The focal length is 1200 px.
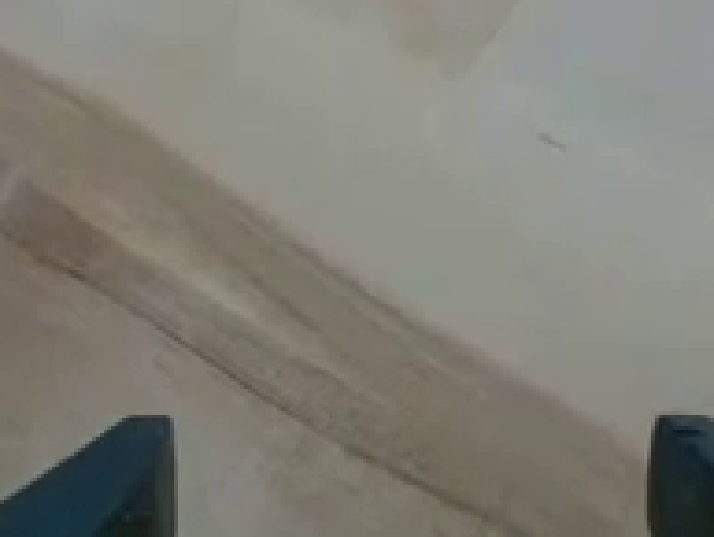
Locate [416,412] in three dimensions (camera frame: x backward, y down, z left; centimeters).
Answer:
(-14.9, 1.8, -0.7)

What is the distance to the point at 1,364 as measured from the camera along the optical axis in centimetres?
15.5

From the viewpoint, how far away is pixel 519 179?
16.0 cm

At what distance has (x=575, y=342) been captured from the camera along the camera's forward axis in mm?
151

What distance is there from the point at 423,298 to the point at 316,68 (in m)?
0.037

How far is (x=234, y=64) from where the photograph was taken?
0.170m

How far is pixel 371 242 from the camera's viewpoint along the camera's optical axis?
6.24 inches

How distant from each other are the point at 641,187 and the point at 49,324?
0.261ft

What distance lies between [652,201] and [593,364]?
0.024 metres

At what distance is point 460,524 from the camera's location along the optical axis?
14.4 cm

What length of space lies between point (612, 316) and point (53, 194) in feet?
0.250

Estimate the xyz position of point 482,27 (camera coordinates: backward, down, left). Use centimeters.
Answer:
(-16.9, -3.4, -1.7)

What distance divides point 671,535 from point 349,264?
6.6 centimetres

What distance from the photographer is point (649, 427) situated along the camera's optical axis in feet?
0.482

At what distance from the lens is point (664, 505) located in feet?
0.338

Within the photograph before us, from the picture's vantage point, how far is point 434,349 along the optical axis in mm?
152

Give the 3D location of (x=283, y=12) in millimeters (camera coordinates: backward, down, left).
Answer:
(-172, -36, 11)

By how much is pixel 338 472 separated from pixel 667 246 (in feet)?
0.167
